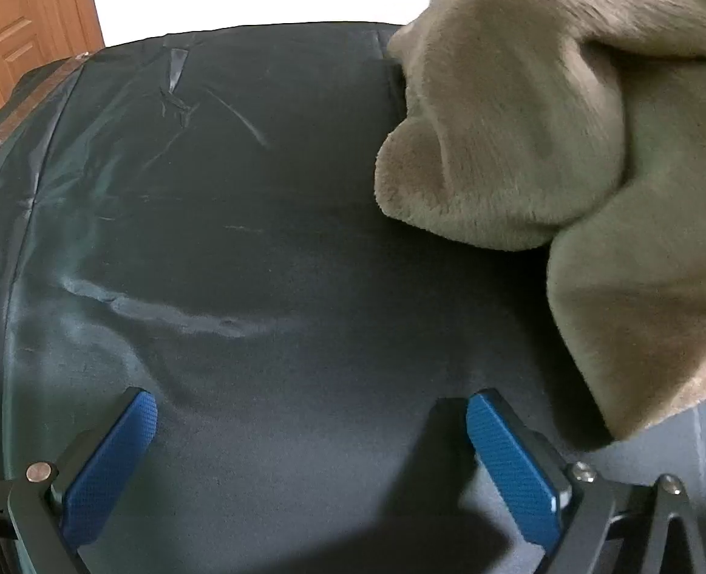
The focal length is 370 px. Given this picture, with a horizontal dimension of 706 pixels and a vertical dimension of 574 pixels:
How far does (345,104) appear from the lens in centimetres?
22.1

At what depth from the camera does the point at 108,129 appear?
0.20 metres

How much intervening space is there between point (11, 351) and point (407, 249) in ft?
0.58

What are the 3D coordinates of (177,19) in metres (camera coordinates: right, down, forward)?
(-0.647, -1.040, 1.028)

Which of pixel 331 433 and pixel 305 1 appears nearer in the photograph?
pixel 331 433

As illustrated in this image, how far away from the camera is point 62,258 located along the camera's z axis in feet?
0.43

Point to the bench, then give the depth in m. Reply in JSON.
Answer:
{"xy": [258, 246], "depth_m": 0.145}

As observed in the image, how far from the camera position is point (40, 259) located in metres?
0.13

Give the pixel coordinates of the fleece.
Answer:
(592, 125)

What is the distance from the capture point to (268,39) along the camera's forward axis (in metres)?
0.30

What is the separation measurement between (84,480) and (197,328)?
0.07m

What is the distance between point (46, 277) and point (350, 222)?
14.3 cm

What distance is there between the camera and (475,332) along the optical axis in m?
0.13

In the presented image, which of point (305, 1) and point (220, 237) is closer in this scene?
point (220, 237)

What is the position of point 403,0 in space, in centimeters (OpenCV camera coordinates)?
(22.5, -107.8, 108.1)

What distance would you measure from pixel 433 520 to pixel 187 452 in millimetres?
78

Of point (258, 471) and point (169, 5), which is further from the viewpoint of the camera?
point (169, 5)

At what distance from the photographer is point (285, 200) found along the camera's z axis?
0.16 m

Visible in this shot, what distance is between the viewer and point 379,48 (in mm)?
302
